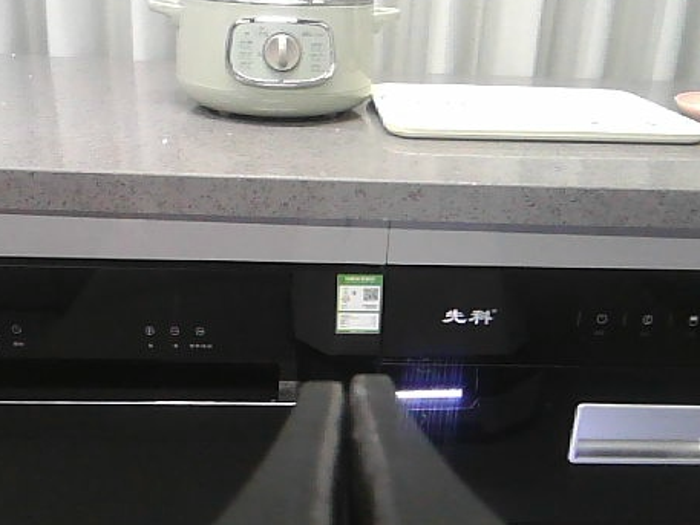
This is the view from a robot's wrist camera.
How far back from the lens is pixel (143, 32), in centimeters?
123
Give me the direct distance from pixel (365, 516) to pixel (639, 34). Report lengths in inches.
53
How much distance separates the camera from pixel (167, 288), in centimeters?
72
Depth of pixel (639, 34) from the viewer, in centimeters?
128
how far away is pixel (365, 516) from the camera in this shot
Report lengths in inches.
4
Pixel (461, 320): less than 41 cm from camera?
no
